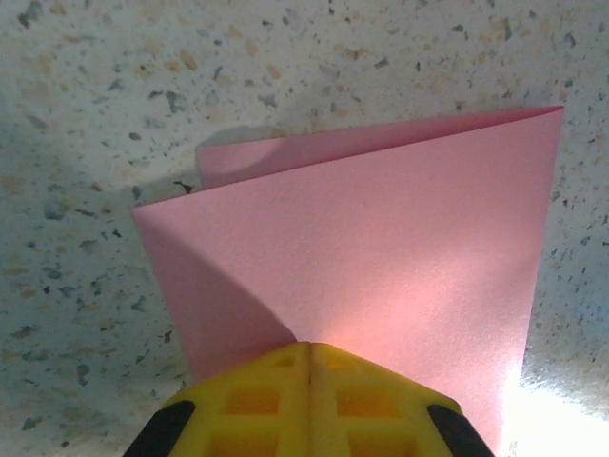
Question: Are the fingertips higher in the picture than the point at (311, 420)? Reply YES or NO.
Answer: YES.

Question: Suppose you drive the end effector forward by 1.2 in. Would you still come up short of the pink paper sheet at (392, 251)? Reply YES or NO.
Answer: NO.

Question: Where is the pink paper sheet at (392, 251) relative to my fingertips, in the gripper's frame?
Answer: It's 0.021 m to the right, 0.025 m up and 0.013 m forward.

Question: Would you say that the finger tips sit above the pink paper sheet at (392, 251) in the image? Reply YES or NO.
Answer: NO.

